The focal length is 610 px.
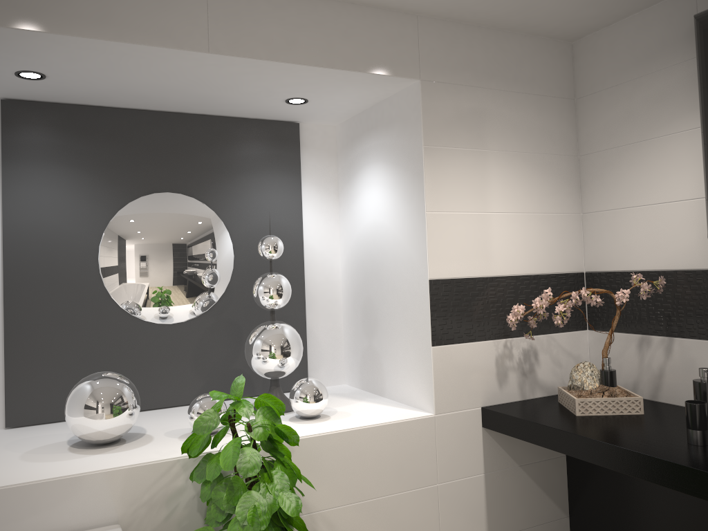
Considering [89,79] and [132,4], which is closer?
[132,4]

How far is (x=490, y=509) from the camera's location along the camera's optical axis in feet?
8.61

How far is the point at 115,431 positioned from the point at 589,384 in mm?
1856

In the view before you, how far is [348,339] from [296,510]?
1.42 metres

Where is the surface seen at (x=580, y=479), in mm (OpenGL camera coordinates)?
(1018, -1053, -2756)

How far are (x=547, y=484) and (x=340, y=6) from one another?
2.26 meters

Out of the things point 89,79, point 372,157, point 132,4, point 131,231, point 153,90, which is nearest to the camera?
point 132,4

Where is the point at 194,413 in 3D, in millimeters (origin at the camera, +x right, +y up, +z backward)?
(-596, -628, -2293)

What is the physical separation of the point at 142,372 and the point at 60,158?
102cm

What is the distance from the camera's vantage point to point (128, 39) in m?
2.06

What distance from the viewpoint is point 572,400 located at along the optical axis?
246 centimetres

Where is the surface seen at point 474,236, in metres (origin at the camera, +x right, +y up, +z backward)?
(0.53, 0.04, -2.67)

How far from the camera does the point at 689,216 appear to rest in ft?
8.10

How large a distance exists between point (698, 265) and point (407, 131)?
4.26 feet

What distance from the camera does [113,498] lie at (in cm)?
196

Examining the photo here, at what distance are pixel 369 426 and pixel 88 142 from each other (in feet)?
5.75

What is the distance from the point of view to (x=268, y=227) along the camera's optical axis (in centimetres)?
311

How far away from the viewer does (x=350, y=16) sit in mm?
2451

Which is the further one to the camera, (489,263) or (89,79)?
(489,263)

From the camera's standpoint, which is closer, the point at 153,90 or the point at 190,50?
the point at 190,50

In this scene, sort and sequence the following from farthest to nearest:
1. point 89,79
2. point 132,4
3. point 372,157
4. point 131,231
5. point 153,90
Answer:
point 372,157 → point 131,231 → point 153,90 → point 89,79 → point 132,4

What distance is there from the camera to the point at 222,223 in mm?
2998

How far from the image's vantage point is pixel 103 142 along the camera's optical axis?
2779 millimetres
